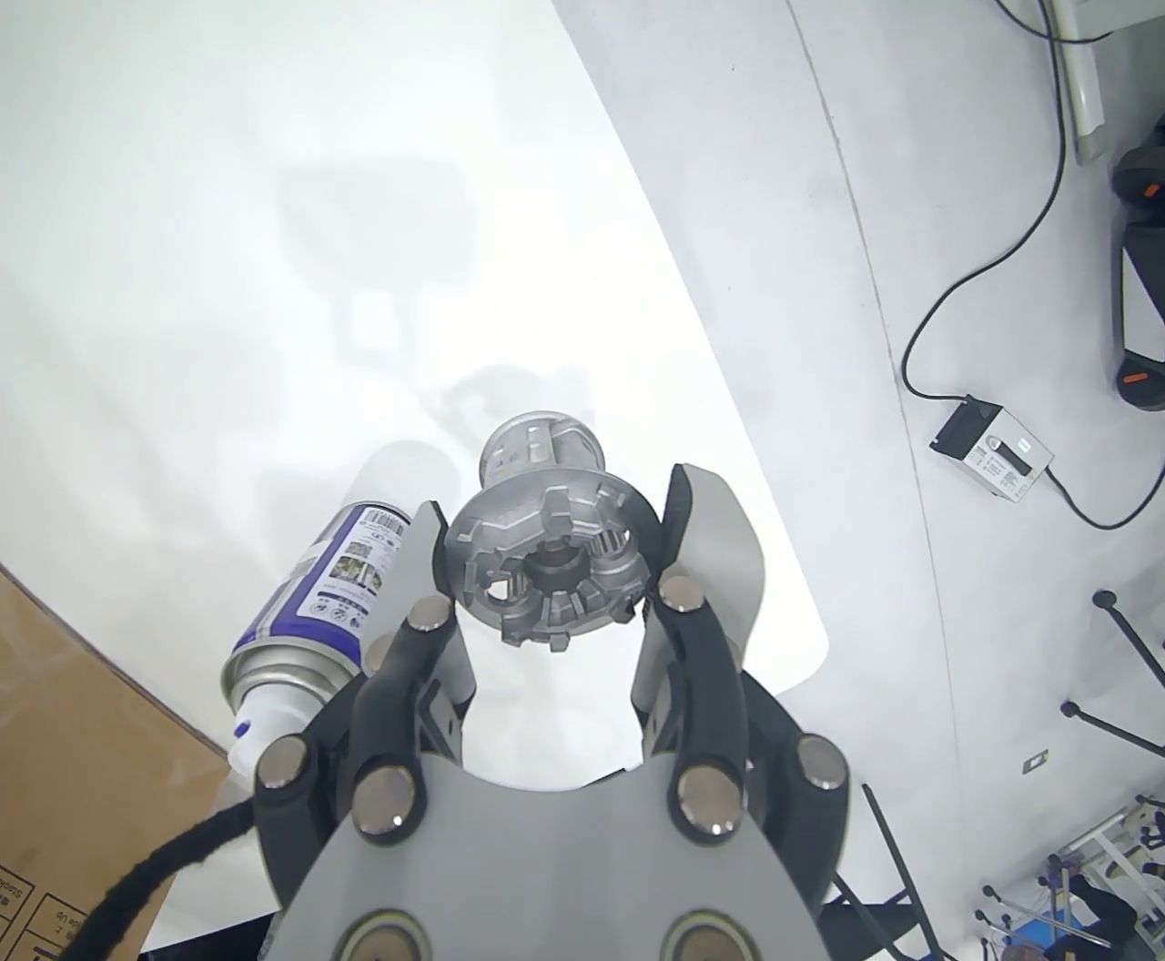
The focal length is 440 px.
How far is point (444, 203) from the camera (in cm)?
15.4
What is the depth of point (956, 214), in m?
0.736
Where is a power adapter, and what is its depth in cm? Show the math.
Location: (994, 452)
Endpoints: (973, 477), (1017, 416)
Apparent size = √((1017 − 973)² + (477 − 416)²) = 75 px
Actual size ≈ 15.6 cm
Distance from the camera = focal length × actual size ÷ apparent size = 440 × 15.6 ÷ 75 = 91.5 cm
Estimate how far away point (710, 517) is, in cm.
10.1
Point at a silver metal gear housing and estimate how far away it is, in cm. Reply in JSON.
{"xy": [548, 564], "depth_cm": 11.0}
